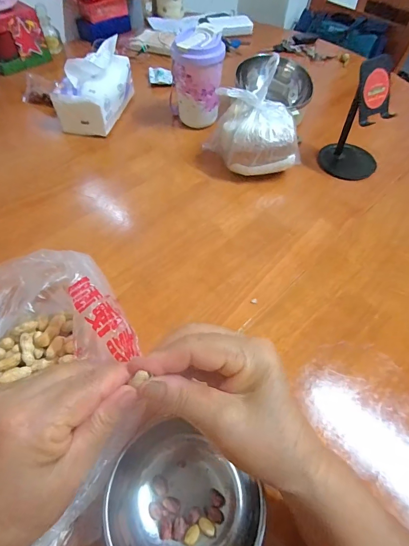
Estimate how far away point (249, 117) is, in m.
0.459
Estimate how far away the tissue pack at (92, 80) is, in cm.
61.1
